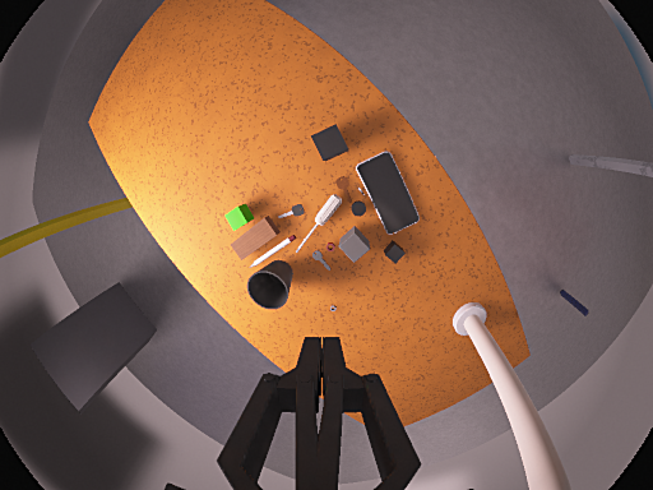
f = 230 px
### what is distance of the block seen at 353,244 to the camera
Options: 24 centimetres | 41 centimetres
41 centimetres

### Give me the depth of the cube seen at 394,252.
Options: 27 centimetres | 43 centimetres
43 centimetres

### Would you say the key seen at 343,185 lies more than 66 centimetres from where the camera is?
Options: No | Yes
No

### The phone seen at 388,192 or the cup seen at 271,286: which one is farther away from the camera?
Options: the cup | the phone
the cup

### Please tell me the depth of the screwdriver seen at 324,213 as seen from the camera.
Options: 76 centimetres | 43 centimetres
43 centimetres

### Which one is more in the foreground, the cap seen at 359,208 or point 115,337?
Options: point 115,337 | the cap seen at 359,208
the cap seen at 359,208

